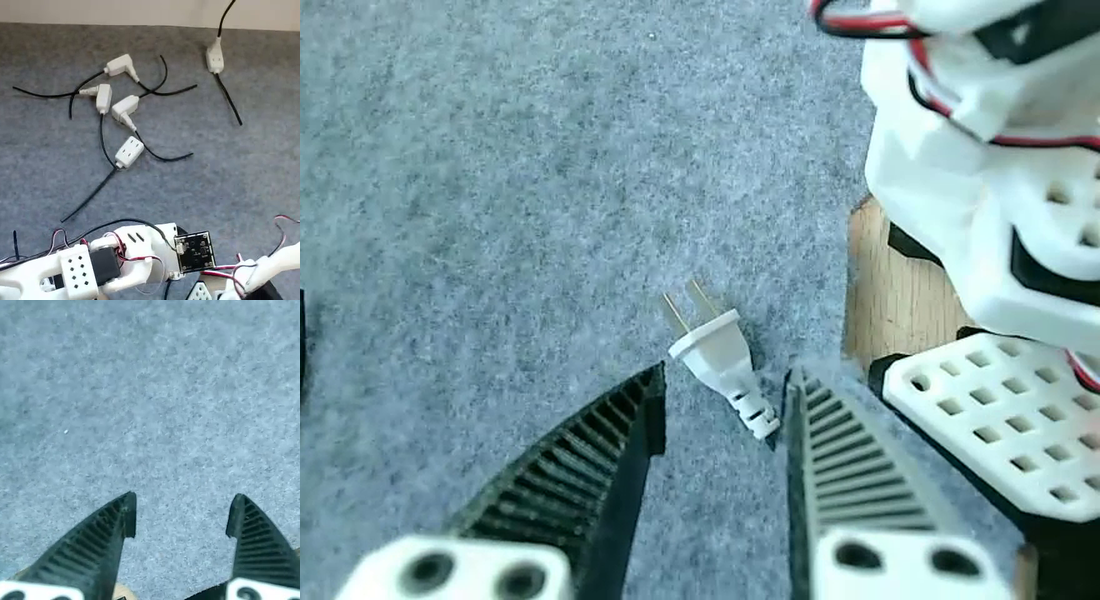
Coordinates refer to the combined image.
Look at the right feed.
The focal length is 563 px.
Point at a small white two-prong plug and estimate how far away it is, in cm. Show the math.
Location: (716, 355)
Endpoints: (702, 383), (745, 339)
Size in pixels = √((745 - 702)² + (383 - 339)²) = 62 px
Real size ≈ 1.9 cm
Depth = focal length · real size / size in pixels = 563 · 1.9 / 62 = 17.3 cm
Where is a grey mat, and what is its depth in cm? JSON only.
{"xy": [488, 188], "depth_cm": 21.8}
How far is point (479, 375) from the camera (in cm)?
19.4
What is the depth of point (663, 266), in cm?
19.5
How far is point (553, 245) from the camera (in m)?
0.205
